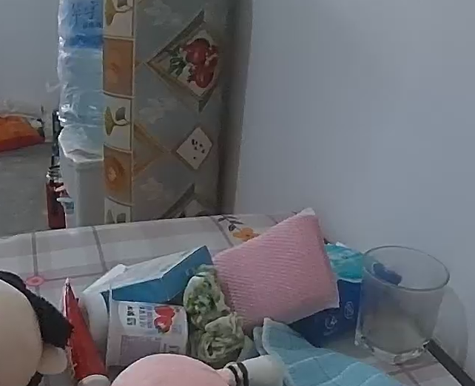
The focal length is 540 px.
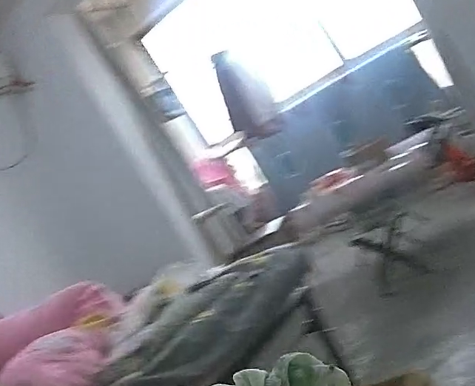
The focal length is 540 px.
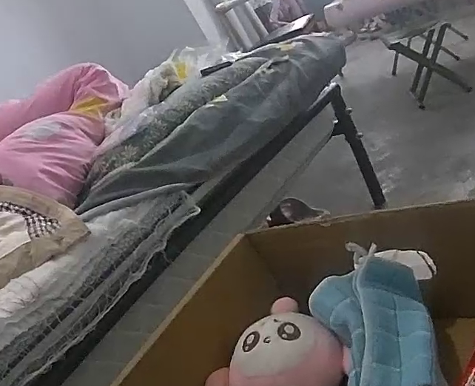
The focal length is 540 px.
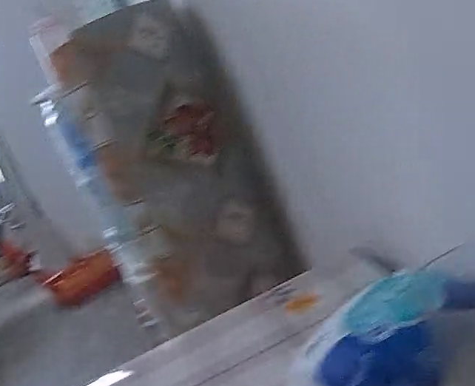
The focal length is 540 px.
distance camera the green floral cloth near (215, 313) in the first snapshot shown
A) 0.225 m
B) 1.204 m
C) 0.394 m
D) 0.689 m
C)
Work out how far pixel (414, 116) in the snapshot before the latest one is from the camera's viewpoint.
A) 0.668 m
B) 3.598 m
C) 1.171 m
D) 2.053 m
D)
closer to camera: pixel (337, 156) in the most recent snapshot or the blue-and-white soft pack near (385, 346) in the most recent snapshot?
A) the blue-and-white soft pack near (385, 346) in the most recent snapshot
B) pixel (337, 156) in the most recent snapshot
A)
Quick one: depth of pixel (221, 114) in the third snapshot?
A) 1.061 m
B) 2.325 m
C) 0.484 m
A)
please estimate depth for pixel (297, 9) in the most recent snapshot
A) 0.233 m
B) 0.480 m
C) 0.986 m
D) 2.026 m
B)
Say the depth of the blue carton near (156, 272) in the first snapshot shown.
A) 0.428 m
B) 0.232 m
A)
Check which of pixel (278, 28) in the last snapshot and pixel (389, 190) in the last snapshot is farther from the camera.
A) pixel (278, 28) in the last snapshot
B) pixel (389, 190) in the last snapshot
A)
